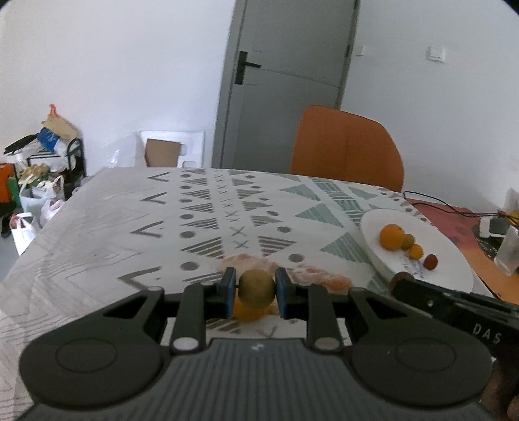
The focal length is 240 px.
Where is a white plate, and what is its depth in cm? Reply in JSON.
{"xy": [453, 272], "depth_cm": 28.1}
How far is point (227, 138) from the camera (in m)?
1.64
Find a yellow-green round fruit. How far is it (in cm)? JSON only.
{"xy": [256, 287], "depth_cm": 12.9}
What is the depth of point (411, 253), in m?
0.32
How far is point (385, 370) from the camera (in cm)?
4.4
